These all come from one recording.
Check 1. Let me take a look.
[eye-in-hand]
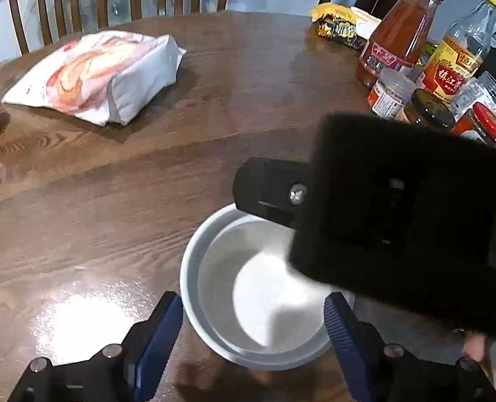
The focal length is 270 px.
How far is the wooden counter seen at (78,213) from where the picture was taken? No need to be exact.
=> ~18 centimetres.
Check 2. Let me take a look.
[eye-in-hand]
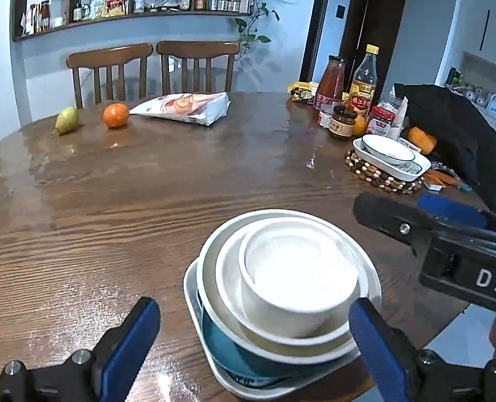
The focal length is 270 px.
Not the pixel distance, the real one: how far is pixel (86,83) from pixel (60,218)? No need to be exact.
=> ~123 centimetres.
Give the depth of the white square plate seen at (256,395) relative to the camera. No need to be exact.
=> ~15 centimetres.
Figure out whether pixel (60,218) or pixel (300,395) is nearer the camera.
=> Pixel (300,395).
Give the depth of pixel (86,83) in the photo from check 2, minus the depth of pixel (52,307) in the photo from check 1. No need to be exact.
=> 100 centimetres.
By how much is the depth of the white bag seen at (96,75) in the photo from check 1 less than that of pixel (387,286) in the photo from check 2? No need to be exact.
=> 8 centimetres.
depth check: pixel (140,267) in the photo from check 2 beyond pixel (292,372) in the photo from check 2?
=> Yep.
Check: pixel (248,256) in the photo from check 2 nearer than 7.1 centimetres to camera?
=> Nope.
